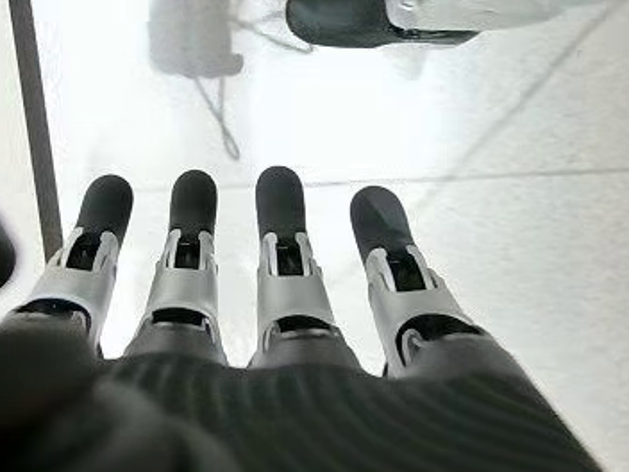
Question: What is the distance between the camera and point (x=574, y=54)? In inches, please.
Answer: 21.7

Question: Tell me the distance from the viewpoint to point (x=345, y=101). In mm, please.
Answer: 555

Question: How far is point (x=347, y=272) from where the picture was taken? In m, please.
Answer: 0.604

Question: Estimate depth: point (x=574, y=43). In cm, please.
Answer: 54.9

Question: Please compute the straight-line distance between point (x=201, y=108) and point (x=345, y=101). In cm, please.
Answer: 14.9

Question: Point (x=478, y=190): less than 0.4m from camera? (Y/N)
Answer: N.

